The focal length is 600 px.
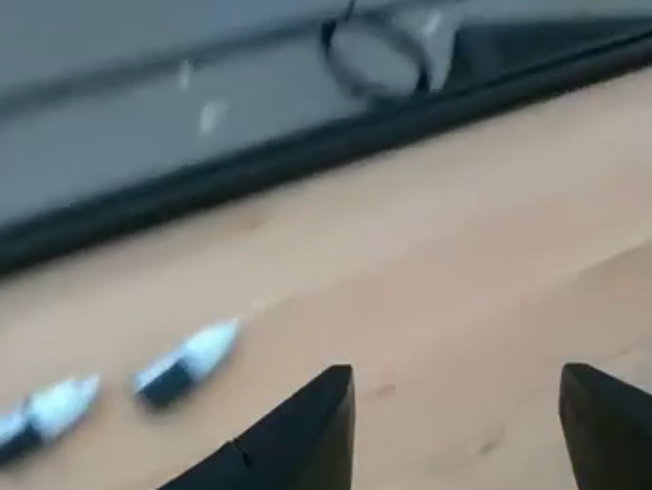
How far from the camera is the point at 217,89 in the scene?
5.173 ft

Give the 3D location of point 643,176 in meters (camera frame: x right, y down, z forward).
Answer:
(0.189, -0.041, 0.337)

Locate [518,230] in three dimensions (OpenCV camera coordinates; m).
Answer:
(0.105, -0.008, 0.317)

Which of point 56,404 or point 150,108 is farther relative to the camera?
point 150,108

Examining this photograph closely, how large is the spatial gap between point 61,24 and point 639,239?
180.0cm

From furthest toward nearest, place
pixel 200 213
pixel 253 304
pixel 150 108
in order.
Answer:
pixel 150 108 > pixel 200 213 > pixel 253 304

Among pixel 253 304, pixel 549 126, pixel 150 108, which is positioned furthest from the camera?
pixel 150 108

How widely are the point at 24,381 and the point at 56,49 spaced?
5.407 ft

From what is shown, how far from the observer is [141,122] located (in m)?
1.511

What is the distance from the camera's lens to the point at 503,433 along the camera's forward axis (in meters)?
0.255

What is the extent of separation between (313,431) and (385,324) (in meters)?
0.212

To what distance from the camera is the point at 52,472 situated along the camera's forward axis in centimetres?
25.2

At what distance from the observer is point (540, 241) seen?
1.023 ft

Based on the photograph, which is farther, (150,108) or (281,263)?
(150,108)

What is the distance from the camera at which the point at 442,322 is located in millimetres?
287

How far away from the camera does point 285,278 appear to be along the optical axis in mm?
302

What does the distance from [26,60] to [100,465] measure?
1.678 m

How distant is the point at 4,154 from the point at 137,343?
134.9 centimetres

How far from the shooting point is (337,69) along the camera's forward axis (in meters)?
1.431

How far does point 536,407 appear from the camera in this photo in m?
0.261

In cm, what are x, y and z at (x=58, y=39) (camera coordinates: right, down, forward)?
(-70.7, -54.6, 172.8)

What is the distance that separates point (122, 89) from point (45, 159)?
0.271 meters

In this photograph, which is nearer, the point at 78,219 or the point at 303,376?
the point at 303,376
